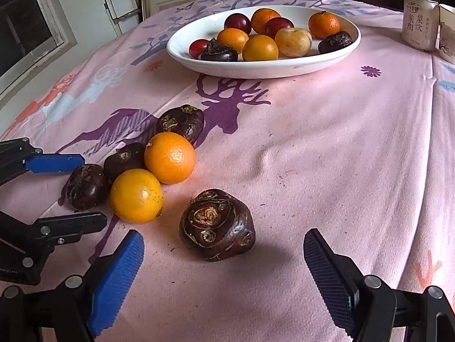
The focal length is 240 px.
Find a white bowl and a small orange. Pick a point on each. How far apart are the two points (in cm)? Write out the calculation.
White bowl: pixel (206, 27), depth ≈ 35.3 cm
Small orange: pixel (169, 154), depth ≈ 15.8 cm
Gap across the image ≈ 22.2 cm
Depth gap = 35.3 - 15.8 = 19.5 cm
Straight-line distance = √(gap across the image² + depth gap²) = √(22.2² + 19.5²) = 29.5 cm
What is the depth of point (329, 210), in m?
0.14
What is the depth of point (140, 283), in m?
0.13
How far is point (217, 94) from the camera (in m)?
0.25
